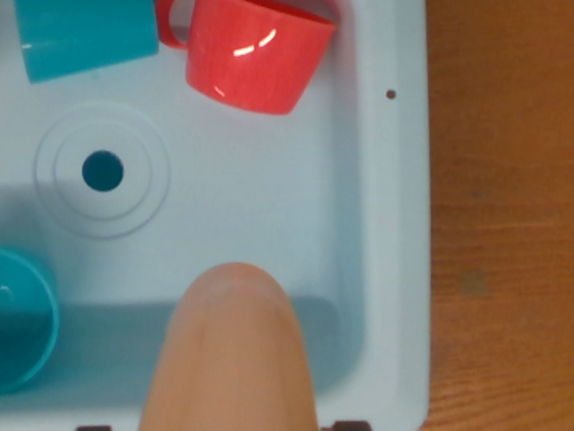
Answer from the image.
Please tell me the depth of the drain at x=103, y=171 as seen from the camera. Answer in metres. The z-distance from the camera to the drain at x=103, y=171 is 0.424 m.
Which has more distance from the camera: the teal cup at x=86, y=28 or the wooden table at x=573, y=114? Comparing the wooden table at x=573, y=114 with the teal cup at x=86, y=28, the object at greater depth is the wooden table.
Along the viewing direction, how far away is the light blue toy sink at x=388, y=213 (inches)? The light blue toy sink at x=388, y=213 has a depth from the camera of 14.4 in.
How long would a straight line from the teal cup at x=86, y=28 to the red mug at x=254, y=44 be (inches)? Taking depth into account, the teal cup at x=86, y=28 and the red mug at x=254, y=44 are 2.7 in apart.
